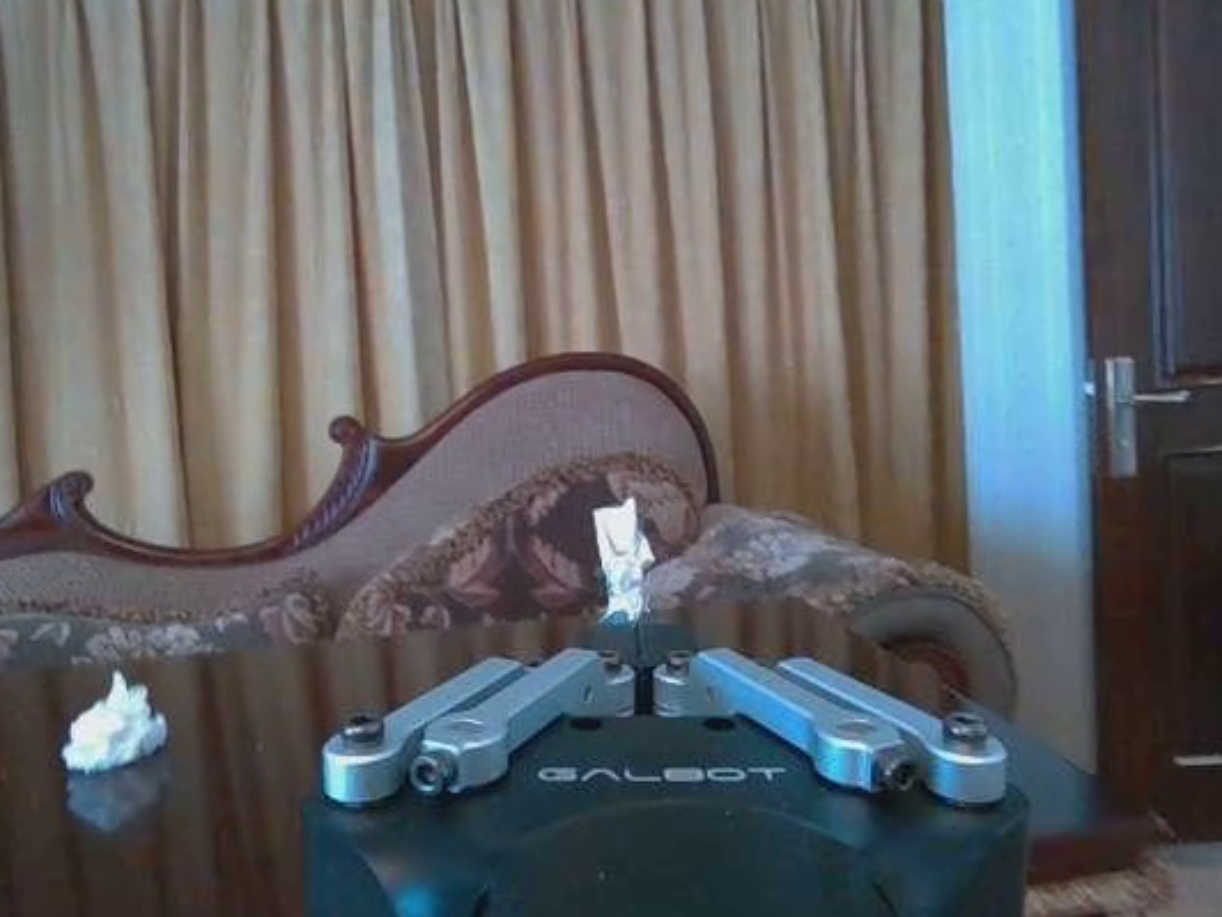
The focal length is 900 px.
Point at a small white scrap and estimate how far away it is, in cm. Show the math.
Pixel: (120, 729)
Opposite edges: (87, 711), (144, 758)
Size in the image = √((144 - 87)² + (758 - 711)²) = 74 px
Real size ≈ 4.4 cm
Depth = focal length × real size / size in the image = 900 × 4.4 / 74 = 53.5 cm
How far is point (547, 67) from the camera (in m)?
2.538
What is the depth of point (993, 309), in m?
2.161
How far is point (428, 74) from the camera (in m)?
2.477
